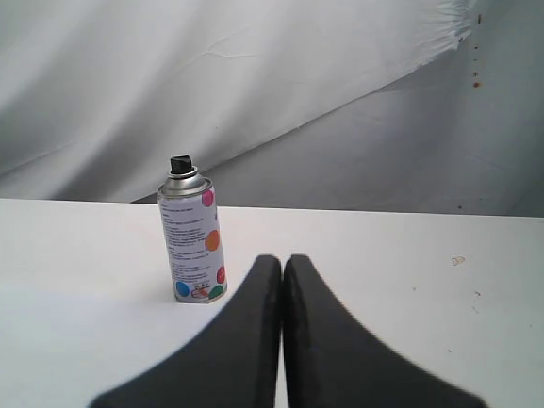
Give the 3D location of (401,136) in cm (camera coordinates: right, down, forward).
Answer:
(26.3, -13.8, 94.0)

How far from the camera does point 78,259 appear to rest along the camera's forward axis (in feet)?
2.098

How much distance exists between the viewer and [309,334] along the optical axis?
0.260ft

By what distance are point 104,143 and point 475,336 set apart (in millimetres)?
881

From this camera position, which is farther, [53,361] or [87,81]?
[87,81]

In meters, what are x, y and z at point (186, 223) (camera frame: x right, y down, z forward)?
(-0.088, 0.020, 0.480)

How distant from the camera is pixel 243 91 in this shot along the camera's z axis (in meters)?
0.962

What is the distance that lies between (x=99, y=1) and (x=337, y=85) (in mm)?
513

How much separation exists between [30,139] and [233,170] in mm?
497

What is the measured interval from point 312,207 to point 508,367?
0.675m

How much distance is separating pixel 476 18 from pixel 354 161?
1.145 ft

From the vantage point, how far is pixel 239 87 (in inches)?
37.80

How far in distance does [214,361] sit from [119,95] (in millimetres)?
1032

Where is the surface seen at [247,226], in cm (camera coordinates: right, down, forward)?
(-3.6, 3.4, 69.2)

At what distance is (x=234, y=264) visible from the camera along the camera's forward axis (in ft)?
1.940

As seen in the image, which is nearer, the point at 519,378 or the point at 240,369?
the point at 240,369

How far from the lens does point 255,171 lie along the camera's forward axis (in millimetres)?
1043

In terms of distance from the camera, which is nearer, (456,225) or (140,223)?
(456,225)

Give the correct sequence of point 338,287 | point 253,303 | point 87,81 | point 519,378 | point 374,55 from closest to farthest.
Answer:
point 253,303 < point 519,378 < point 338,287 < point 374,55 < point 87,81

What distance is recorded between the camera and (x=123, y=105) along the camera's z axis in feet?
3.329

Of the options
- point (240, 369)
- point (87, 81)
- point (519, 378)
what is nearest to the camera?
point (240, 369)

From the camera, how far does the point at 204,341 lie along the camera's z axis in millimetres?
76

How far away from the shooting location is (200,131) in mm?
1015
